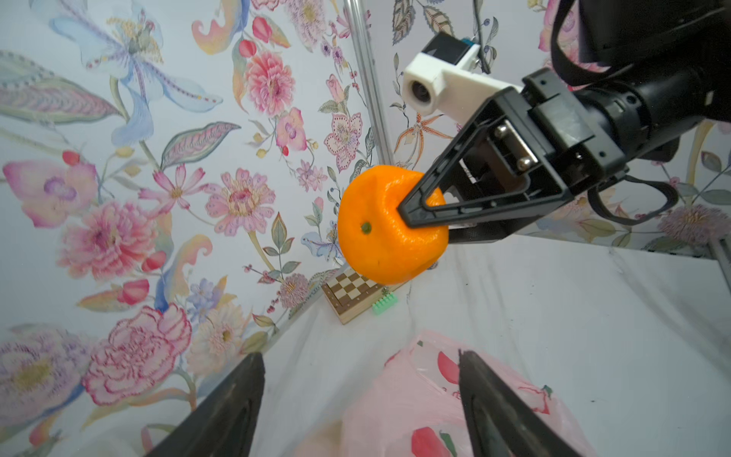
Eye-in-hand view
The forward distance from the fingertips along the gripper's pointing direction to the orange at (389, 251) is 6cm.
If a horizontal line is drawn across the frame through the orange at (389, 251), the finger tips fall below it.
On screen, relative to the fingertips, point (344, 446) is lower.
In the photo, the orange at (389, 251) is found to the right of the gripper.
